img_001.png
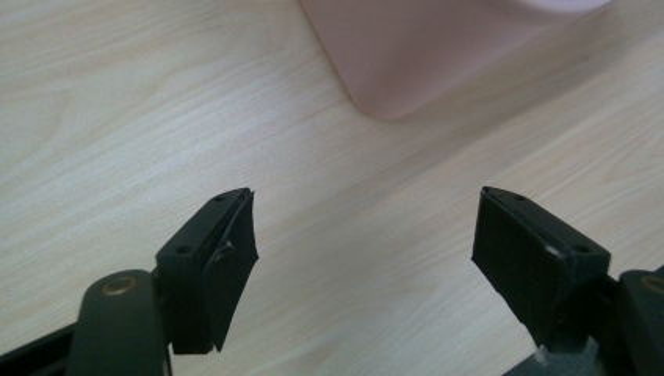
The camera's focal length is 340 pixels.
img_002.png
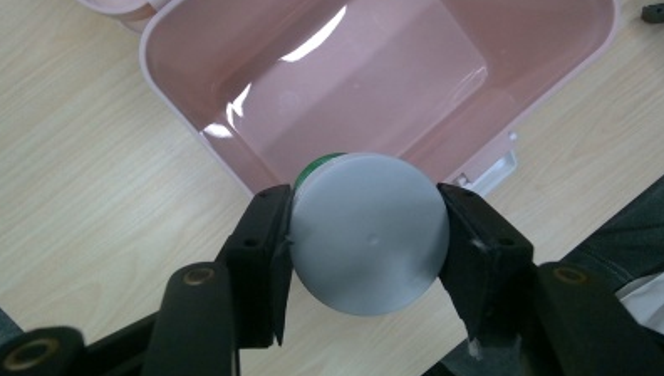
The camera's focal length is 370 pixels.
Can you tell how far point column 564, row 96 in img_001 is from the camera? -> ~22.1 centimetres.
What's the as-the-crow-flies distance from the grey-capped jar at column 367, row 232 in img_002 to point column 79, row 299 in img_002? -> ~31.7 centimetres.
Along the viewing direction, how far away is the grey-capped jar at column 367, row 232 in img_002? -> ~9.0 centimetres.
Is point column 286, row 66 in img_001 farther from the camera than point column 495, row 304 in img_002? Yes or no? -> Yes.
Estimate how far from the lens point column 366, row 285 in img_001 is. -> ~19.6 centimetres.
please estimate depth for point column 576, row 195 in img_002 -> ~34.1 centimetres.
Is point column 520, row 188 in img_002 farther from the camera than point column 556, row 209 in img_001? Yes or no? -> Yes.
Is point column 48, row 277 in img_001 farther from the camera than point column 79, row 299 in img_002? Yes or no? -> No.
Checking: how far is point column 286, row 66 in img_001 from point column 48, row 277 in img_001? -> ~16.1 centimetres.
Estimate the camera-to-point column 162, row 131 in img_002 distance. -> ~29.7 centimetres.
